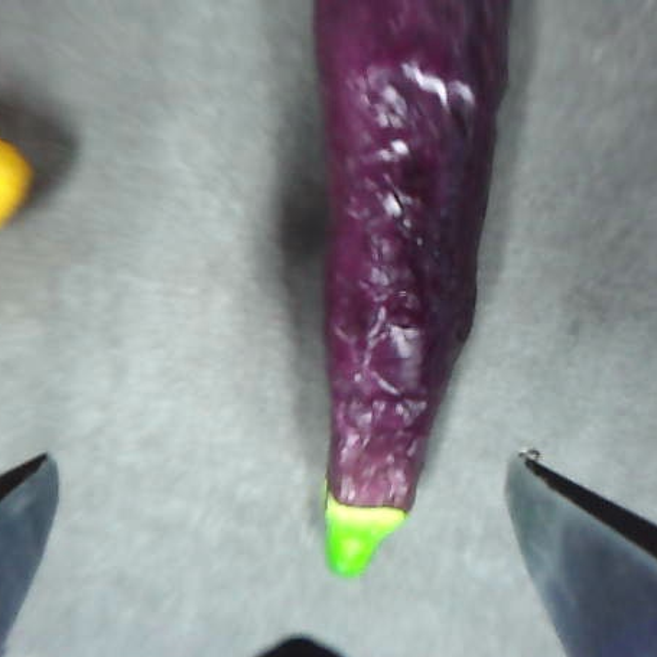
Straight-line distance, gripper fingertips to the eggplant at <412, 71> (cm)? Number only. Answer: 8.4
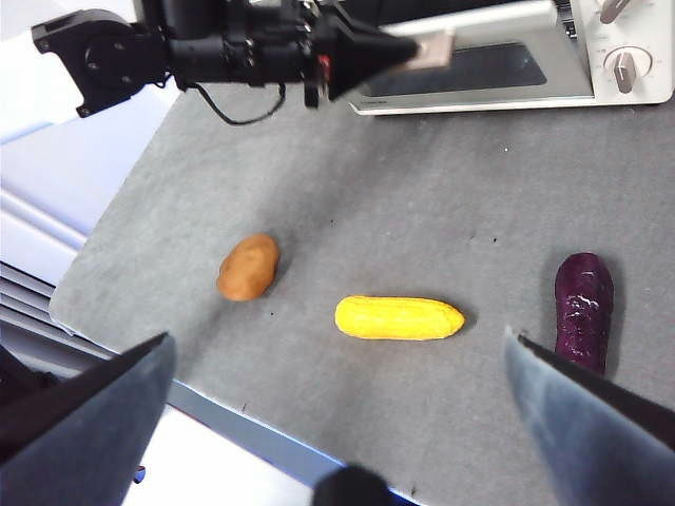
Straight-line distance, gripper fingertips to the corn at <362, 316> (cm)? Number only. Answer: 34.1
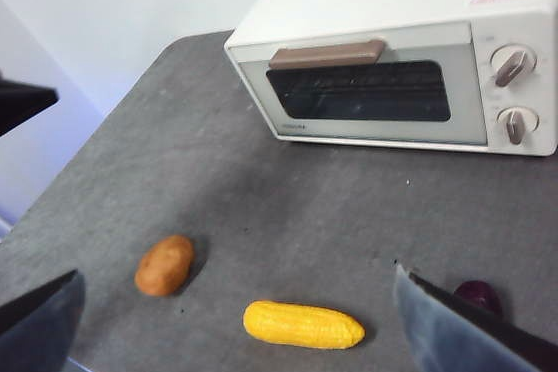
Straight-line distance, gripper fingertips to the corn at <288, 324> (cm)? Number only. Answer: 35.9
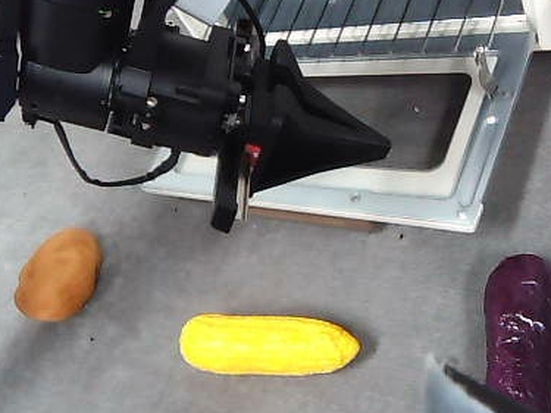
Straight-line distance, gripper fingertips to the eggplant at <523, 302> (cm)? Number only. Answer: 31.0
